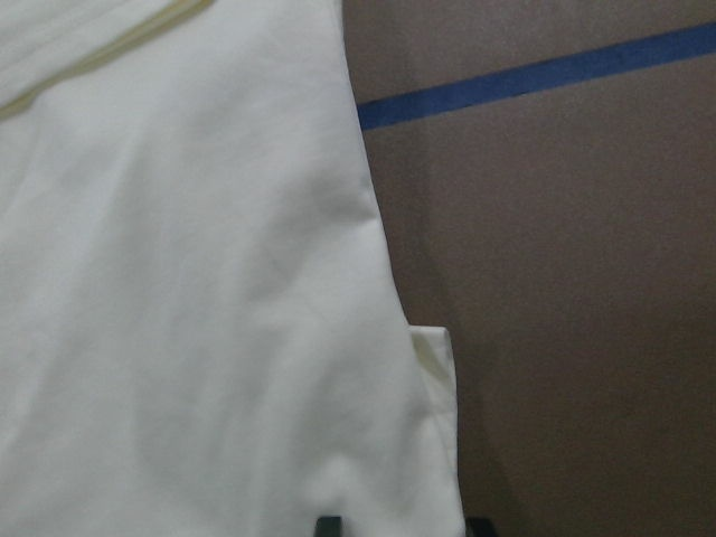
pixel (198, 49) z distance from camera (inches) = 7.6
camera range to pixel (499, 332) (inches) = 6.5
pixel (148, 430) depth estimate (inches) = 7.1
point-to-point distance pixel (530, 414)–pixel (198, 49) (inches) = 6.8
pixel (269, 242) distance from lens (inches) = 6.9
